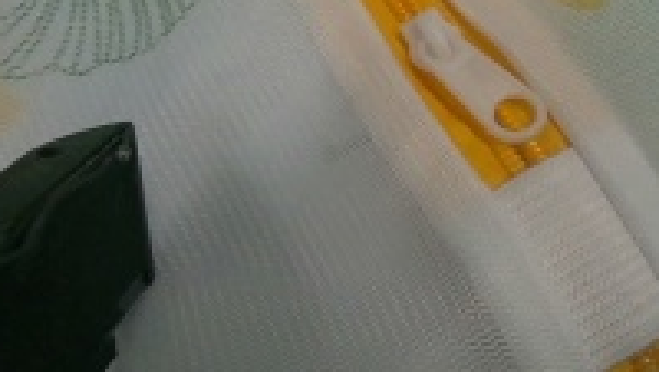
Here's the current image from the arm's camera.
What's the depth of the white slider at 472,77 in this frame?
approximately 0.108 m

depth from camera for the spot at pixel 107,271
approximately 0.078 m

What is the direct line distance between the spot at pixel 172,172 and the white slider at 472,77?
approximately 0.048 m

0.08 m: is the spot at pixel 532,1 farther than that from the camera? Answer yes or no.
yes

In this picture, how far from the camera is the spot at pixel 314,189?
approximately 0.109 m

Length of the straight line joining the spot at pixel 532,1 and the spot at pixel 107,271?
approximately 0.075 m

